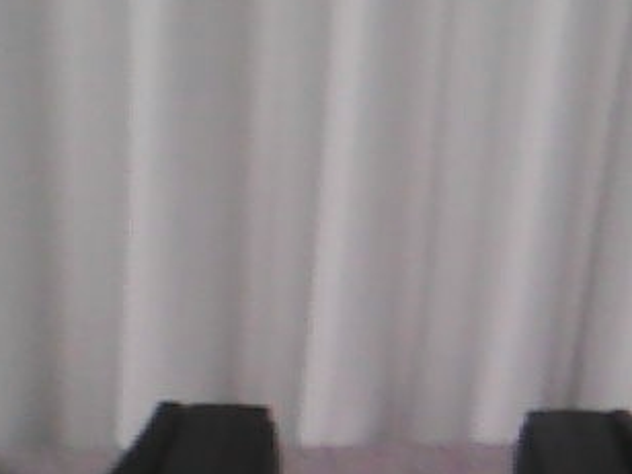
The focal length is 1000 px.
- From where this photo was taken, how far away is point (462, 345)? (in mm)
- 735 mm.
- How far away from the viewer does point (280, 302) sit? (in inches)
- 28.7 in.
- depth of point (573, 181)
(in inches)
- 26.5 in.
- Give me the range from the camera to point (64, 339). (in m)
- 0.740 m.
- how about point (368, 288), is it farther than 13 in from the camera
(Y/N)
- Y.
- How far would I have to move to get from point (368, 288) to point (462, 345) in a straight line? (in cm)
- 9.3 cm.
